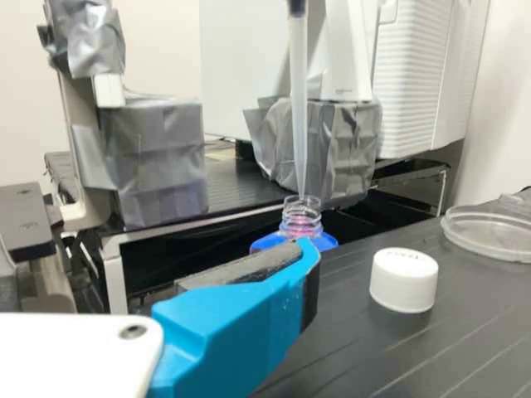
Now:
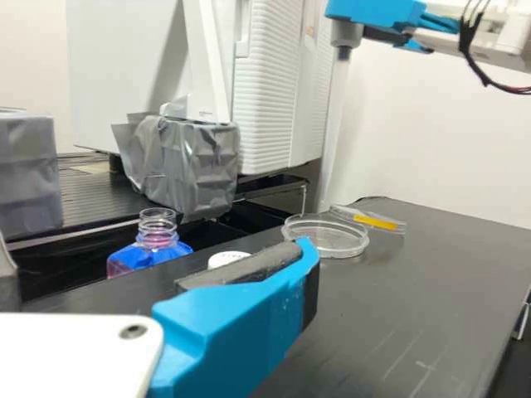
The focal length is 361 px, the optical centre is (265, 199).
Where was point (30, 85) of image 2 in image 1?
[163, 78]
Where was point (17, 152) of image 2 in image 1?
[170, 138]
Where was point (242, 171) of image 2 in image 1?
[381, 155]
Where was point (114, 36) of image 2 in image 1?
[244, 19]
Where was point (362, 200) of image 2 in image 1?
[528, 189]
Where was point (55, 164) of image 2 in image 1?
[202, 150]
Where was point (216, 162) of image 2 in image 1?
[355, 145]
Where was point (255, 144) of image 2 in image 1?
[398, 124]
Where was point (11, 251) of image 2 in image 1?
[164, 235]
